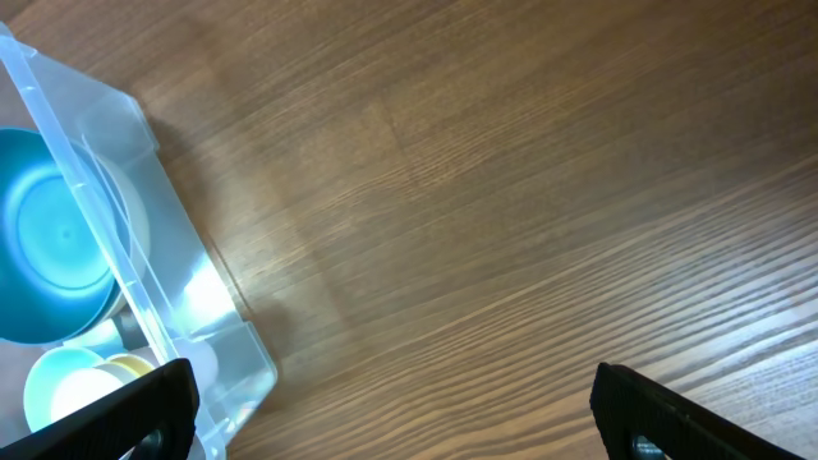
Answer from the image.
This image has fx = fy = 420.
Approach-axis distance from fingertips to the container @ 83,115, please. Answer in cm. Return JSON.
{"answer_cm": 27.8}
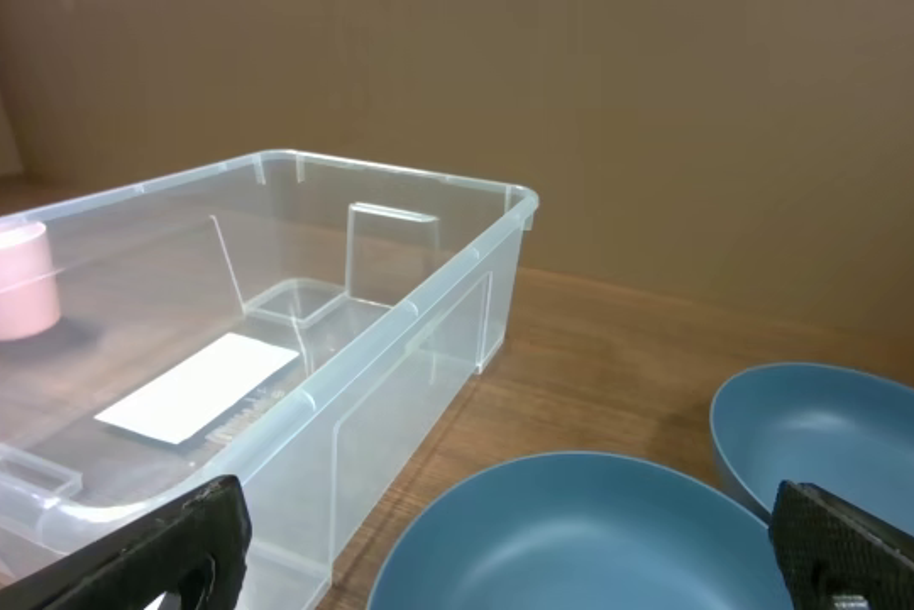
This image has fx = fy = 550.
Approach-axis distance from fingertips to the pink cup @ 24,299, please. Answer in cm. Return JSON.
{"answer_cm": 22.4}
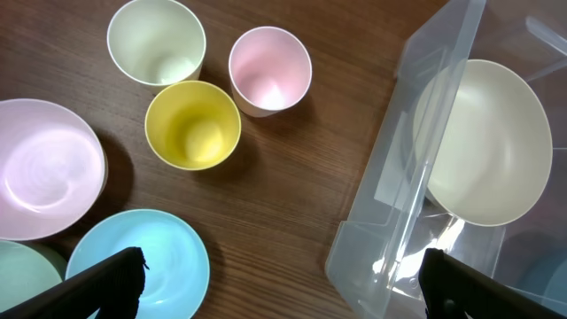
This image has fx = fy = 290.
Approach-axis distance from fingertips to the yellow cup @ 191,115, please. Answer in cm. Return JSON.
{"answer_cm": 22.7}
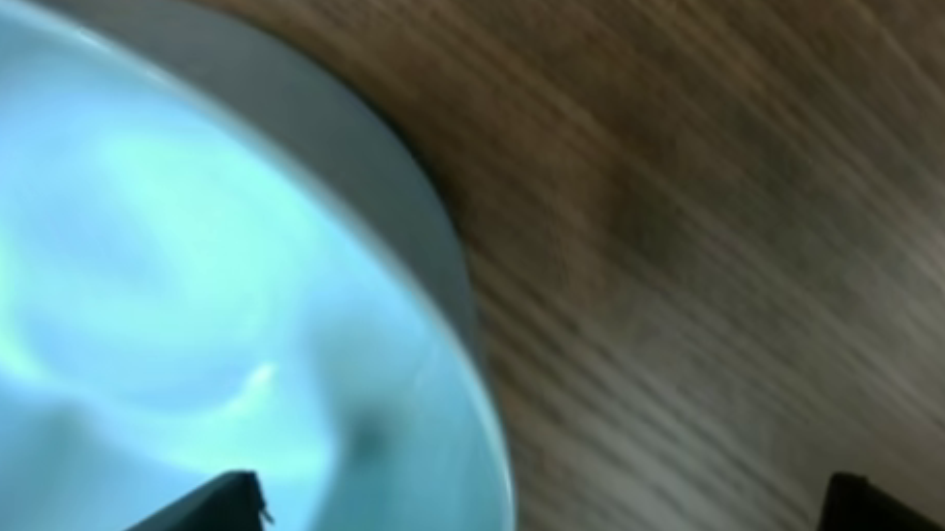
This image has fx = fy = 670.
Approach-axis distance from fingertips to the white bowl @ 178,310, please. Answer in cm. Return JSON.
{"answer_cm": 3.5}
